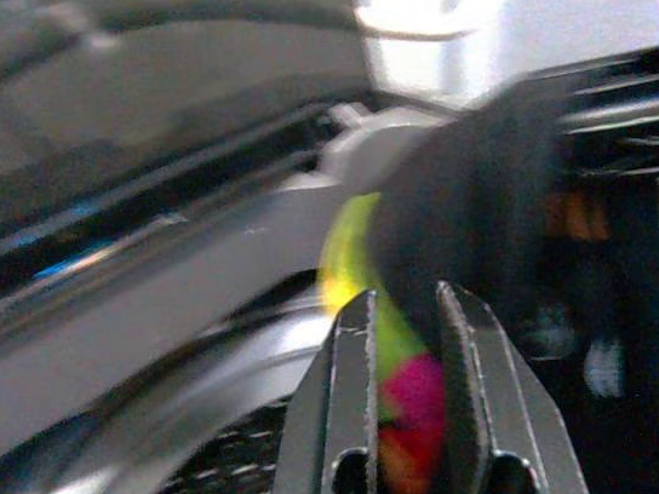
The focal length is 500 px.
Q: Tell me the distance between the camera and the surface at x=222, y=276.
A. 133.8 cm B. 64.8 cm C. 31.4 cm
A: C.
Q: Distance of the surface at x=473, y=375 from the lens?
A. 11.7 cm B. 7.6 cm C. 18.0 cm
A: B.
Q: Estimate how far the surface at x=222, y=276 lies from the surface at x=508, y=400 in the physical scene.
A. 26.0 cm B. 7.2 cm C. 13.6 cm
A: A.
Q: in the picture how much farther away the surface at x=104, y=109 is than the surface at x=508, y=400
A. 10.7 cm B. 36.3 cm C. 66.9 cm D. 19.7 cm
A: D.
Q: What distance is there between the surface at x=321, y=470 and the surface at x=473, y=375?
A. 2.7 cm B. 4.7 cm
A: A.
Q: The surface at x=179, y=248 is how far from the camera?
A. 46.0 cm B. 28.6 cm
A: B.
Q: Find the distance between the surface at x=32, y=99 and the camera.
A. 24.9 cm B. 37.1 cm C. 16.7 cm
A: A.
Q: Distance of the surface at x=321, y=470 from camera < 8.4 cm?
A. No B. Yes
A: B.
